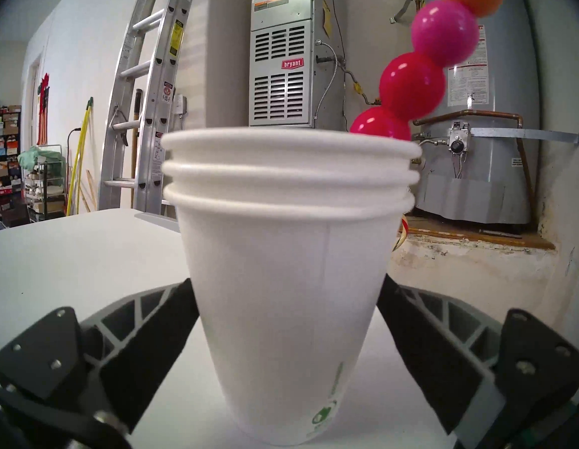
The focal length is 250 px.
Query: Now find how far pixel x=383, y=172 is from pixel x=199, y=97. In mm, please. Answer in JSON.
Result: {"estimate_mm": 1555}
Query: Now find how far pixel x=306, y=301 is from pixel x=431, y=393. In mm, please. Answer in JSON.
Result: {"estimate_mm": 53}
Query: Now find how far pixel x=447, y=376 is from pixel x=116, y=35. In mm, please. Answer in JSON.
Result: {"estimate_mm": 2571}
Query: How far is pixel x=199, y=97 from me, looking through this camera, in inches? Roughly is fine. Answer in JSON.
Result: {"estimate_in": 52}
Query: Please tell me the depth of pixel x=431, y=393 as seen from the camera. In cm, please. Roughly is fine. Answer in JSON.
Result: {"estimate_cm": 7}
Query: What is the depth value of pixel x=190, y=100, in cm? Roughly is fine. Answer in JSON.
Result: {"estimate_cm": 135}
